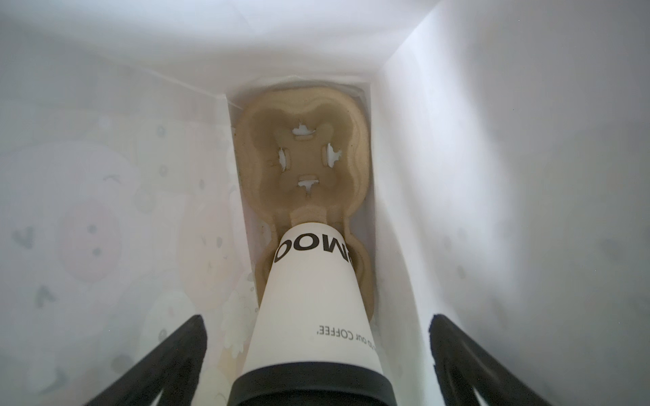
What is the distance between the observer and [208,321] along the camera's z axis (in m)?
0.133

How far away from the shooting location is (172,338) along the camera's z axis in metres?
0.079

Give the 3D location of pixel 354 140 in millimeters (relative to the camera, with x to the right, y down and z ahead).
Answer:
(26, -38, 161)

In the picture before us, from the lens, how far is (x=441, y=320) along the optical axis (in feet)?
0.288

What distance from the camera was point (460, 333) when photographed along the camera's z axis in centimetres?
7.9

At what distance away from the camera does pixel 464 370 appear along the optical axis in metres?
0.074

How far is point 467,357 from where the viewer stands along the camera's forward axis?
0.237ft

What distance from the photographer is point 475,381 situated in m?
0.069

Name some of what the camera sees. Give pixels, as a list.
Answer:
- whitish paper cup (309, 298)
- brown pulp carrier (303, 151)

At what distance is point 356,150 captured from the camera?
0.162m

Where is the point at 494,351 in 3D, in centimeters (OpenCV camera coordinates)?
(7.1, 5.7, 9.1)

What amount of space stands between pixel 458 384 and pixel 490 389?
0.021 meters
